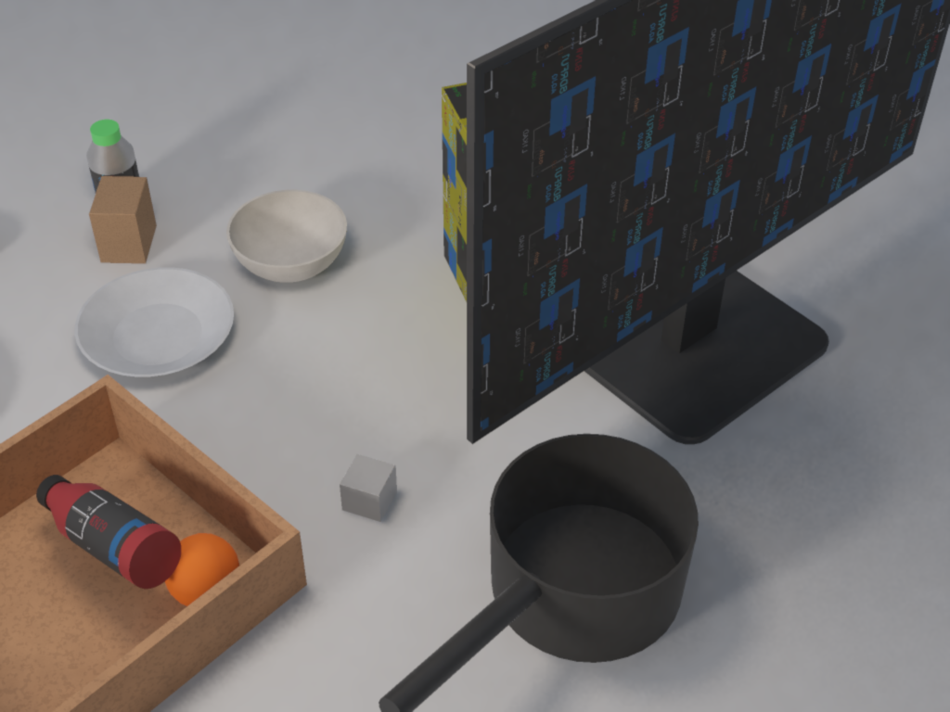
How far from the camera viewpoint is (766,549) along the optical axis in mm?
1247

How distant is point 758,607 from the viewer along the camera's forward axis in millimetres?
1204

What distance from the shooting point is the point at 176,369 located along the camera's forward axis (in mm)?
1364

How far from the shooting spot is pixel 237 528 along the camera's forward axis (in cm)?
123.8

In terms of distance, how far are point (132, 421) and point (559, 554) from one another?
40.3 cm

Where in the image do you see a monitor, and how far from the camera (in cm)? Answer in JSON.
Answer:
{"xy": [671, 192], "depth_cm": 119.6}

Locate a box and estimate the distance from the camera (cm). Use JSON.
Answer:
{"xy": [122, 220], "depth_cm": 146.1}

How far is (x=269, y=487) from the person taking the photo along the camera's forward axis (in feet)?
4.242

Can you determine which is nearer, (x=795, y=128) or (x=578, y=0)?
(x=795, y=128)

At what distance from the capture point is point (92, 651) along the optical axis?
3.829ft

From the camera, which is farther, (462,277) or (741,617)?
(462,277)

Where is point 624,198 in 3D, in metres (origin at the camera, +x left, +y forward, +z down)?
(-0.122, 1.152, -0.128)

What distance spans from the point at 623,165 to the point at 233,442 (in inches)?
18.30

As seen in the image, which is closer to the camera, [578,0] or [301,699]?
[301,699]

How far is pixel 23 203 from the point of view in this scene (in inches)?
61.96

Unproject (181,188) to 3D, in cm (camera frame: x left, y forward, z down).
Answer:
(33.0, 159.3, -18.8)

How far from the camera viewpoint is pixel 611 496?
49.65 inches

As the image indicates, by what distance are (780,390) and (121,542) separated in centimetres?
64.2

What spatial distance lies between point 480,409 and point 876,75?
507 mm
